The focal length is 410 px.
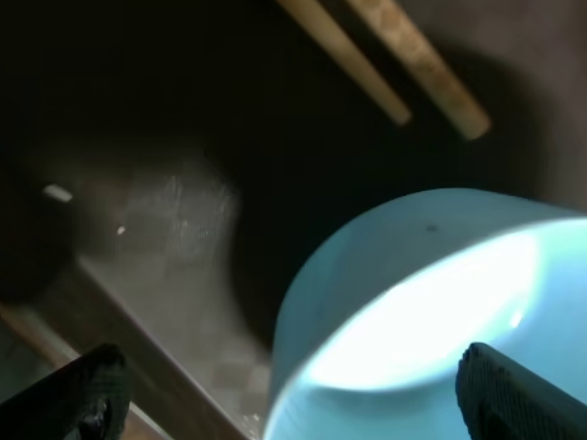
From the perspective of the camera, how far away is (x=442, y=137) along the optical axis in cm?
12.0

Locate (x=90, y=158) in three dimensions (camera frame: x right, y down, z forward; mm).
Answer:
(-51, -16, 103)

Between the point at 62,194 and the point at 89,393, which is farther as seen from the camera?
the point at 62,194

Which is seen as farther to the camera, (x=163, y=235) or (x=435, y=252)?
(x=163, y=235)

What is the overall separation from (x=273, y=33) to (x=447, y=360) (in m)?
0.134

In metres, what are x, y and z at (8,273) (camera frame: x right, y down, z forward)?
(-0.079, 0.015, 0.111)

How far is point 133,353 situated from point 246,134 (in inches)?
3.14

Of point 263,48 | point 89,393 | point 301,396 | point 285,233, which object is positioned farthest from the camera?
point 301,396

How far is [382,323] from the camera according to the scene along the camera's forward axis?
5.74 inches

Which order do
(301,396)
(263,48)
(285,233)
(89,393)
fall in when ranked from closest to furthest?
(89,393), (263,48), (285,233), (301,396)

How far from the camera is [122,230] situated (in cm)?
11.3

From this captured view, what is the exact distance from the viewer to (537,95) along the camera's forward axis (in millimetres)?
120

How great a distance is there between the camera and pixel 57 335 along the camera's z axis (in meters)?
0.123

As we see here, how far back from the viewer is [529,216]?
0.087 meters

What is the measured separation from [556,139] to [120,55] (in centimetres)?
12.7

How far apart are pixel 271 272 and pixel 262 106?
0.166 ft

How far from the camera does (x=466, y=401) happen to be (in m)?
0.090

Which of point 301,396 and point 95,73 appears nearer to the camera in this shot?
point 95,73

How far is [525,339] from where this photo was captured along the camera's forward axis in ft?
0.495

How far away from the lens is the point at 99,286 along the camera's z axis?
118 millimetres

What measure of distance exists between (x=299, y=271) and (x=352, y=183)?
0.032 metres

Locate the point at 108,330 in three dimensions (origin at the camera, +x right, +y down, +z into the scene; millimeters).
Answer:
(-57, 34, 126)

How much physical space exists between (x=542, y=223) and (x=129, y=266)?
4.08 inches
